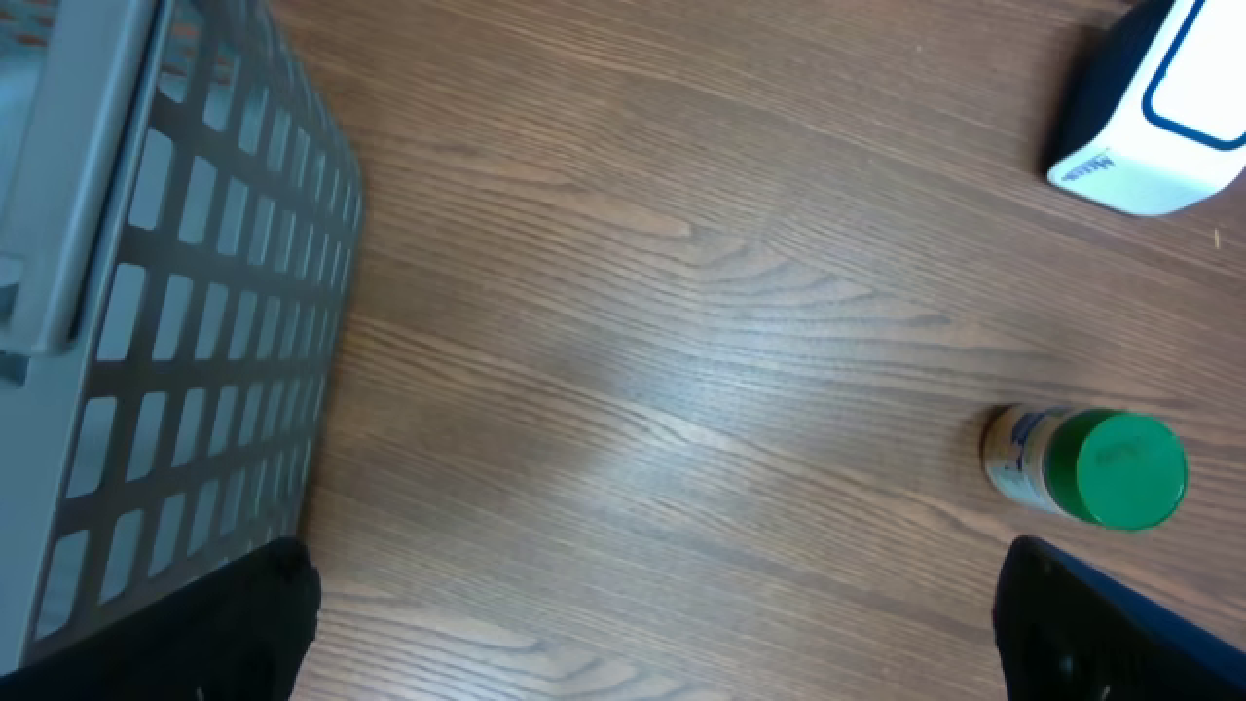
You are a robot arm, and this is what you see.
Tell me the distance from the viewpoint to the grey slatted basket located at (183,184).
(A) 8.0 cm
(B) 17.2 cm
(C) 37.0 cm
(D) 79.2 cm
(B) 17.2 cm
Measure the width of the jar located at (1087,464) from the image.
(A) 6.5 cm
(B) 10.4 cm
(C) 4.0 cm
(A) 6.5 cm
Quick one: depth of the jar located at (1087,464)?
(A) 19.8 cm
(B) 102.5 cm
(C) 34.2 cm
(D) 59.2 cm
(C) 34.2 cm
